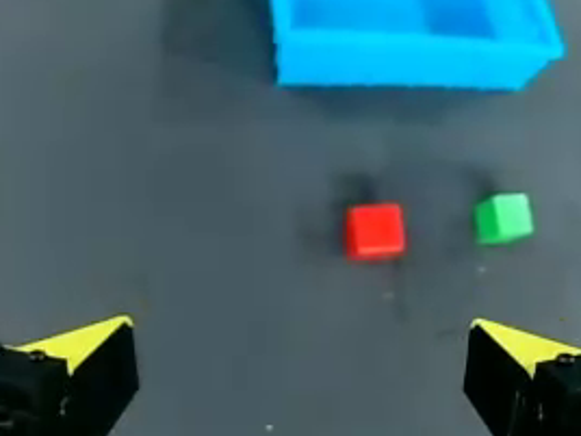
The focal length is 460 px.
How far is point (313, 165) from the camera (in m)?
0.33
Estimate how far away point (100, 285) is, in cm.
27.2
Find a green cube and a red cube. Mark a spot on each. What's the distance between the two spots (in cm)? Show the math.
Green cube: at (506, 213), depth ≈ 30.4 cm
Red cube: at (376, 235), depth ≈ 28.6 cm
Offset in the image plane ≈ 10.0 cm
Depth offset = 30.4 − 28.6 = 1.8 cm
Distance = √(offset in the image plane² + depth offset²) = √(10.0² + 1.8²) = 10.2 cm
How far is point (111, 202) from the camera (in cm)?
29.3
